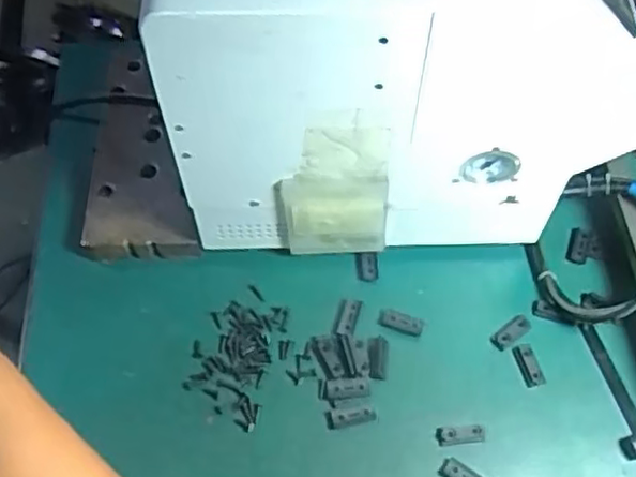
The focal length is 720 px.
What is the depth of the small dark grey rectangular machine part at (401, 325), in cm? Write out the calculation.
Edge pixels: (379, 315), (423, 330)
True span ≈ 4.0 cm
Span in pixels = √((423 − 379)² + (330 − 315)²) = 46 px
Depth = focal length × true span ÷ span in pixels = 720 × 4.0 ÷ 46 = 62.6 cm
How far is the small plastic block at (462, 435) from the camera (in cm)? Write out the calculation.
Edge pixels: (435, 436), (485, 433)
True span ≈ 4.0 cm
Span in pixels = √((485 − 435)² + (436 − 433)²) = 50 px
Depth = focal length × true span ÷ span in pixels = 720 × 4.0 ÷ 50 = 57.6 cm
